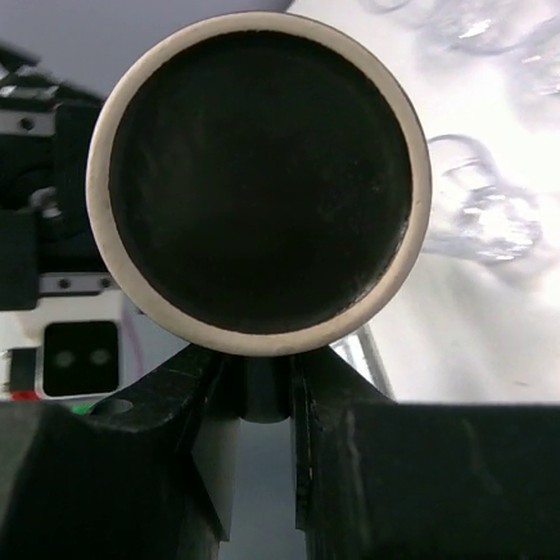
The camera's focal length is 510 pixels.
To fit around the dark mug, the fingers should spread 5.3cm.
